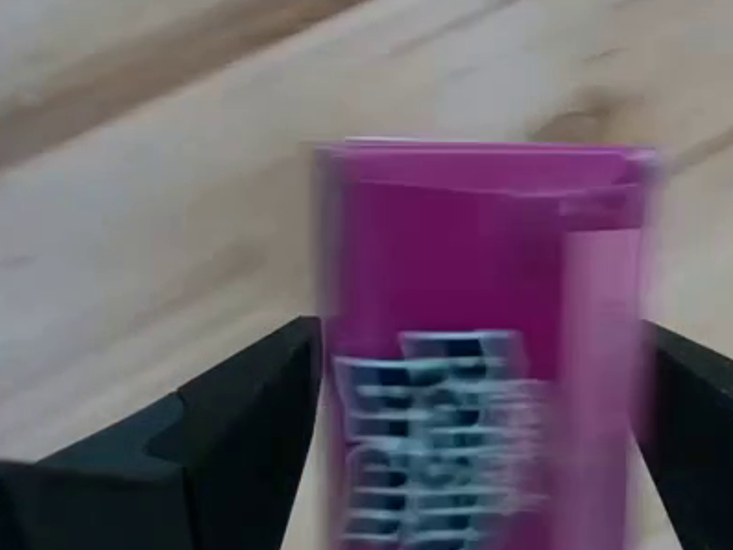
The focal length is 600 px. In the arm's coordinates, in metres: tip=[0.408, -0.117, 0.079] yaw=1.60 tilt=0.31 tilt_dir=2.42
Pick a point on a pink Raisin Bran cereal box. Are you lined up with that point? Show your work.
Pink Raisin Bran cereal box: at (482, 235)
Spot straight below the gripper: (478, 346)
Gap right in the image ≈ -0.007 m
Gap up in the image ≈ 0.023 m
Image right, in the arm's axes = (cos(yaw), sin(yaw)) = (cos(1.60), sin(1.60)) = (-0.029, 1.000)
Image up, in the arm's axes = (-sin(yaw), cos(yaw)) = (-1.000, -0.029)
Move = gap right * image right + gap up * image up = -0.007 * (-0.029, 1.000) + 0.023 * (-1.000, -0.029) = (-0.023, -0.008) m
New position = tip + move = (0.408, -0.117) + (-0.023, -0.008) = (0.385, -0.125) m
Distance to move = sqrt((-0.023)^2 + (-0.008)^2) = 0.024 m
Lined up (within 0.02 m)? 0.024 >= 0.02, so no
